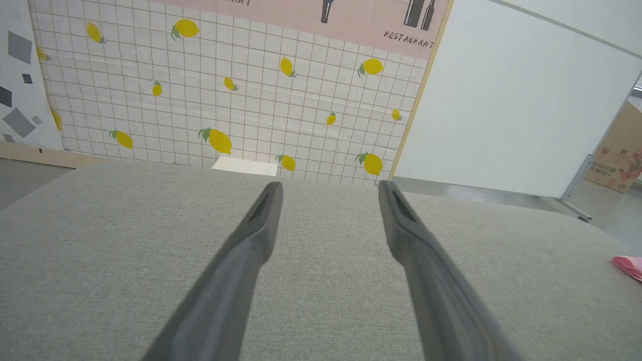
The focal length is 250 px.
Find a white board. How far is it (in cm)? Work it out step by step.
Pixel: (529, 85)
Edges: (494, 188), (552, 24)
Apparent span = sqrt((552 - 494)^2 + (188 - 24)^2) = 174 px
Actual span ≈ 75.0 cm
Depth = focal length * actual span / apparent span = 250 * 75.0 / 174 = 107.8 cm
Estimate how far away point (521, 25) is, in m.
0.911
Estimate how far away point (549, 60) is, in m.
0.979
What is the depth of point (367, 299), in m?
0.243
